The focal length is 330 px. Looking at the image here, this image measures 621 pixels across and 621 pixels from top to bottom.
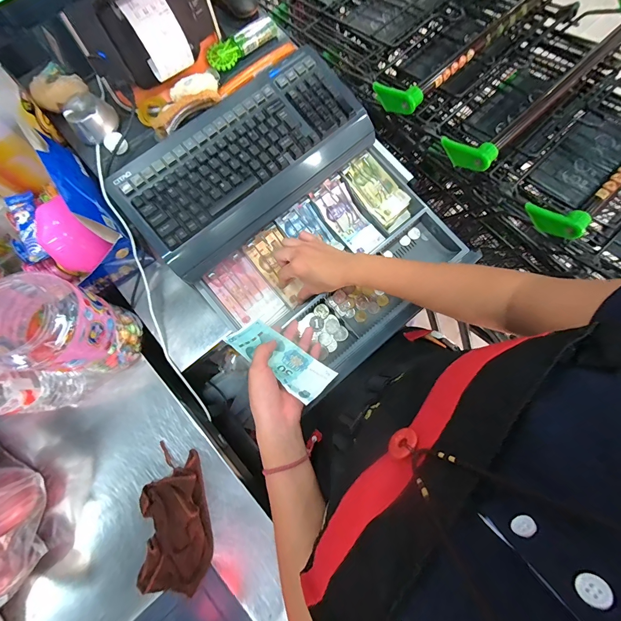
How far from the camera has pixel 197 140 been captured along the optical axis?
500mm

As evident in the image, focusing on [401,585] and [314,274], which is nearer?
[401,585]

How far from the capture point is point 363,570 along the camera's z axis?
0.21 metres

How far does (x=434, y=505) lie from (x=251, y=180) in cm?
47.5

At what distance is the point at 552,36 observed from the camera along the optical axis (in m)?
0.74

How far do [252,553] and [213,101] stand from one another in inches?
28.27

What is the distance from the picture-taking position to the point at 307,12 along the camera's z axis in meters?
0.76

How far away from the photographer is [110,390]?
22.73 inches

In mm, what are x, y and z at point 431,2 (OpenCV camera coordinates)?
(269, -687, 732)

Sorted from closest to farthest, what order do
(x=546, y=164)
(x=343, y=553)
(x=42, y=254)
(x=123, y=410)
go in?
(x=343, y=553) → (x=42, y=254) → (x=123, y=410) → (x=546, y=164)

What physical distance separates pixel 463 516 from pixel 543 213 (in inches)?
20.64

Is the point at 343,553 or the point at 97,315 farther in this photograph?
the point at 97,315

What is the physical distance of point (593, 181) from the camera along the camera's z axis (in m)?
0.65

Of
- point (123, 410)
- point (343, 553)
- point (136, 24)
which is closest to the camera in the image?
point (343, 553)

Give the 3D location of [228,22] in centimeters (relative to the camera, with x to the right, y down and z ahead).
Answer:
(-14.3, -50.5, 57.6)

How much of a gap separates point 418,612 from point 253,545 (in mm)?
445

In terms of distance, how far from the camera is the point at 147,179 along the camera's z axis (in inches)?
19.17

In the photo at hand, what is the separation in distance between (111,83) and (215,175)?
200mm

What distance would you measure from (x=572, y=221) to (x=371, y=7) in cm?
65.6

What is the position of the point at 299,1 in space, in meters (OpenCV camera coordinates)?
(-0.026, -0.726, 0.771)

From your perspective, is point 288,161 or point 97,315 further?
point 288,161

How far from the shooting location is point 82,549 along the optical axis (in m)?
0.56

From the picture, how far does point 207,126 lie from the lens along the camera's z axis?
0.51 m
